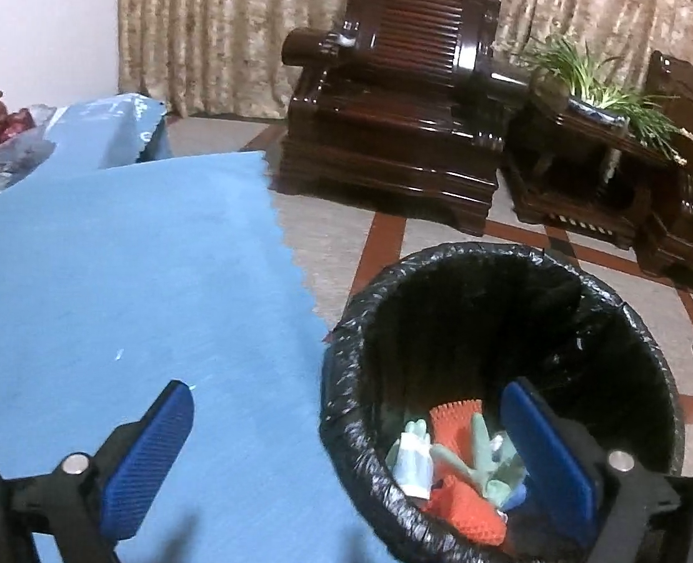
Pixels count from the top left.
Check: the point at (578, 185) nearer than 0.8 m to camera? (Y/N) N
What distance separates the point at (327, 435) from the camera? about 0.248 m
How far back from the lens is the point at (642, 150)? about 1.173 m
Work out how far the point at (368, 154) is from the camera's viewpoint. about 1.283 m
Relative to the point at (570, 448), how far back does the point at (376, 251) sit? about 1.167 m
